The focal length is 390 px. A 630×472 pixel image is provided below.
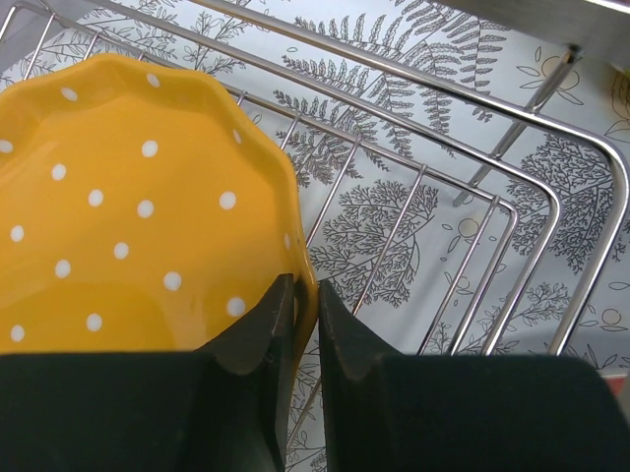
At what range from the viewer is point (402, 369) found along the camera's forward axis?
0.108ft

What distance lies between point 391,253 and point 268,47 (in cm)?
12.0

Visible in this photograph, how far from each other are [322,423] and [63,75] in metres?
0.199

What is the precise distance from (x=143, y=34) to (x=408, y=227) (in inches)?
6.80

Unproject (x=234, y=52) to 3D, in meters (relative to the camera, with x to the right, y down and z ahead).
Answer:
(-0.037, -0.095, 0.194)

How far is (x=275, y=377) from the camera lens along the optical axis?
0.260 feet

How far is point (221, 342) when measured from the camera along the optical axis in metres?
0.084

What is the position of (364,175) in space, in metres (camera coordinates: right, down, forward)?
(0.028, -0.031, 0.186)

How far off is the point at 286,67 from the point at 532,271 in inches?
5.92

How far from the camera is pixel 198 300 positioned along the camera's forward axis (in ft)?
0.529

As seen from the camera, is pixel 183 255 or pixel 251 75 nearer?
pixel 183 255

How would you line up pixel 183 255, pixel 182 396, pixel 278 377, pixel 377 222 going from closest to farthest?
pixel 182 396
pixel 278 377
pixel 183 255
pixel 377 222

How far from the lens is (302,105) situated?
191 millimetres

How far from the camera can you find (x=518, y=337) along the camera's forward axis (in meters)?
0.175

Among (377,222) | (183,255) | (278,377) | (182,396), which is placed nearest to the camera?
(182,396)

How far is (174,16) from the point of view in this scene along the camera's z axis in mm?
202

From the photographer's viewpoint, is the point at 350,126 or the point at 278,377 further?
the point at 350,126

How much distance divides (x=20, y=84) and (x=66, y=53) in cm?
5.5

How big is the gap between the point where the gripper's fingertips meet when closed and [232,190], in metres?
0.050

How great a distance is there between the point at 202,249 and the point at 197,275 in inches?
0.45

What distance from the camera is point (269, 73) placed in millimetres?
194

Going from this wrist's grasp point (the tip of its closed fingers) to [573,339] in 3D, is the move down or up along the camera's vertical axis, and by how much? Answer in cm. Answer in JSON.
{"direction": "down", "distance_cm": 2.7}

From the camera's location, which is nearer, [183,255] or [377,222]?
[183,255]

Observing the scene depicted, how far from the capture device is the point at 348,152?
0.615 ft

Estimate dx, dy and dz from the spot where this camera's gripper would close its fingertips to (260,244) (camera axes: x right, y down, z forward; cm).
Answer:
(-1.8, -1.6, 0.7)

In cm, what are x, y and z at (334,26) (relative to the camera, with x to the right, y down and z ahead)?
(1.3, -10.5, 18.8)

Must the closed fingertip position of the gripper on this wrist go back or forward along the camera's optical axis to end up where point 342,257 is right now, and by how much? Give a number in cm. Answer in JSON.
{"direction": "forward", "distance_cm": 3.9}
